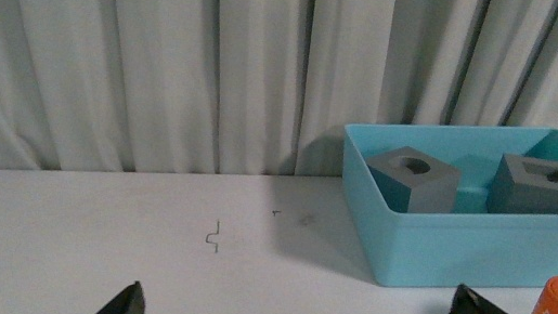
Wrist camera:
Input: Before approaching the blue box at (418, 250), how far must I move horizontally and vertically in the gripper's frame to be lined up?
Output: 16.6 cm right / 19.9 cm down.
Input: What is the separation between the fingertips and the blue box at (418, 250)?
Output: 38.1 cm.
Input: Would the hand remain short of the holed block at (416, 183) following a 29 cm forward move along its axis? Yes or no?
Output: Yes.
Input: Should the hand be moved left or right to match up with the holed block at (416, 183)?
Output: Right.
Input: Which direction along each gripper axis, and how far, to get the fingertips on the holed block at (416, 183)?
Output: 18.7 cm right / 16.8 cm down / 36.6 cm forward.
